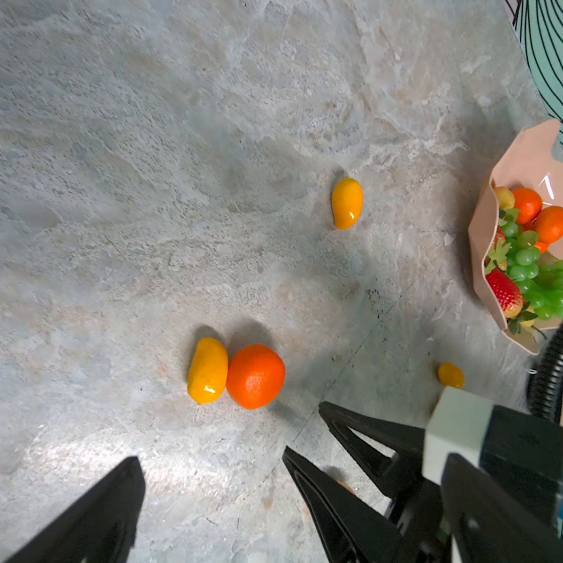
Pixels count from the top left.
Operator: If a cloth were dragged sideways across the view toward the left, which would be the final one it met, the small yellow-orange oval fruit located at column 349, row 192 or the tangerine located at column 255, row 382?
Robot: The tangerine.
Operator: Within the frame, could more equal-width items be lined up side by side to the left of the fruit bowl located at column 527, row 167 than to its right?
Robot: Yes.
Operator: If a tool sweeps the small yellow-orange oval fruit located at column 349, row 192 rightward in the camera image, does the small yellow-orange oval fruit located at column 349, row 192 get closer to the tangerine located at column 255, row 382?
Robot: No.
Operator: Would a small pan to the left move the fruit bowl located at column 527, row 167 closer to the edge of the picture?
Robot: Yes.
